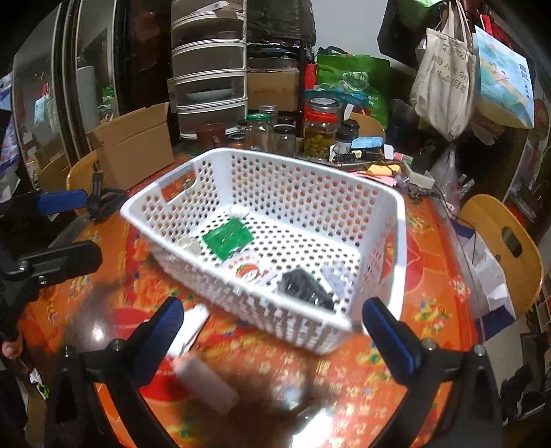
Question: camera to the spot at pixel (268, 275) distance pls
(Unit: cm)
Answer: Approximately 28.3 centimeters.

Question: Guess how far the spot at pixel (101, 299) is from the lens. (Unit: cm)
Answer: Approximately 25.0 centimeters.

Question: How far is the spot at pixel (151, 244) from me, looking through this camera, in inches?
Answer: Approximately 8.7 inches.

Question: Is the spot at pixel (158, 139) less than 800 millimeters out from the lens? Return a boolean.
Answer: True

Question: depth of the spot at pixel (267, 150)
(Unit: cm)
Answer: Approximately 51.1 centimeters.

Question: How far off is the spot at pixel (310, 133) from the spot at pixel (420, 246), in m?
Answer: Approximately 0.405 meters.

